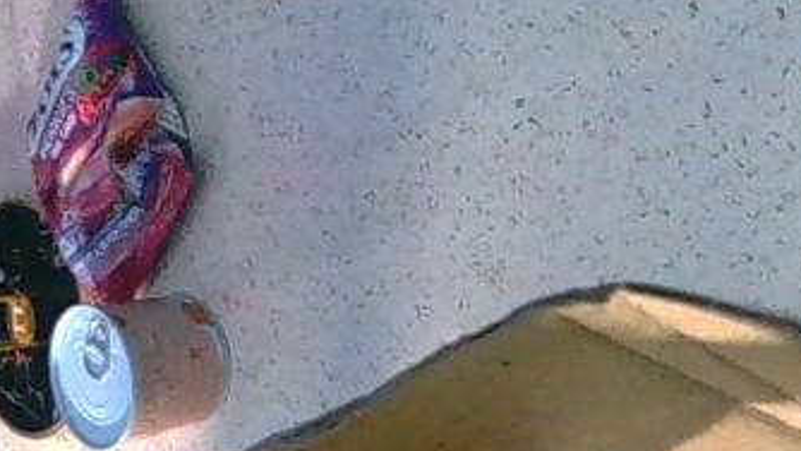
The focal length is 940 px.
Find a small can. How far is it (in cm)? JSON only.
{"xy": [145, 375], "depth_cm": 45.9}
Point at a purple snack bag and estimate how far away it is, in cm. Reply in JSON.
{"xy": [111, 166], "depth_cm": 49.2}
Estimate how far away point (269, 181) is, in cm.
46.6
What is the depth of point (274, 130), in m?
0.461
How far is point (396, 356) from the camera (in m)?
0.420
